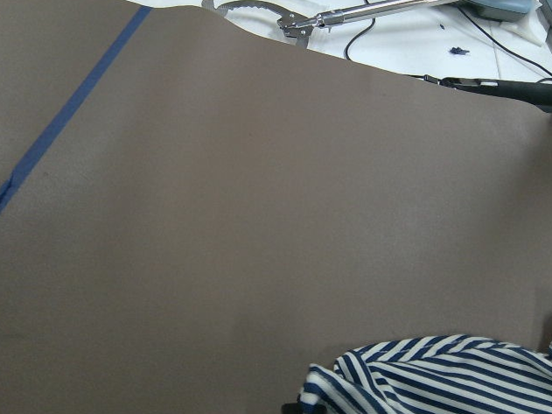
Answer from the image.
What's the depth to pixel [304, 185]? 26.8 cm.
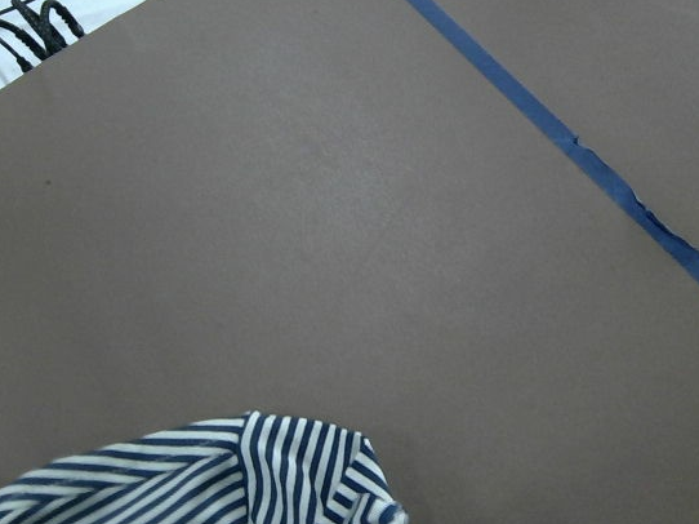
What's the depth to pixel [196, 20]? 33.3 cm.
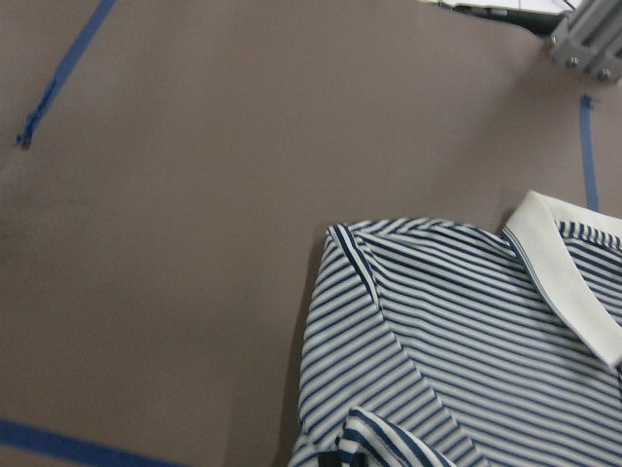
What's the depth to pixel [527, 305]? 29.2 cm.
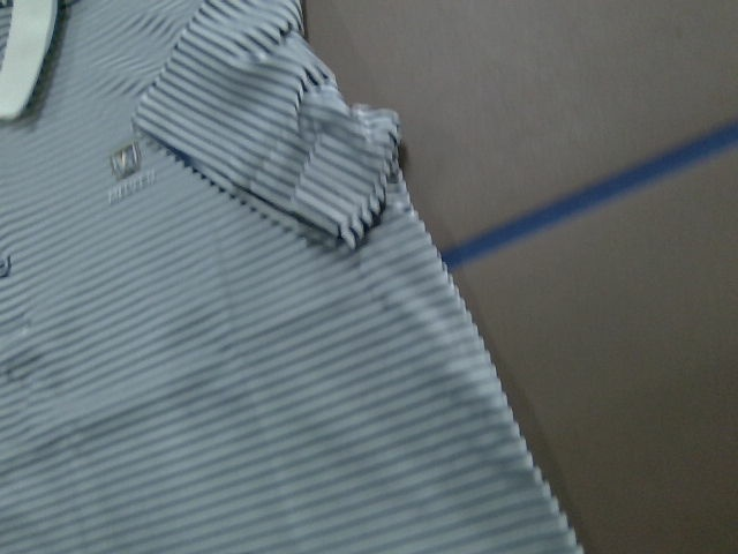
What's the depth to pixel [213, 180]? 28.4 cm.
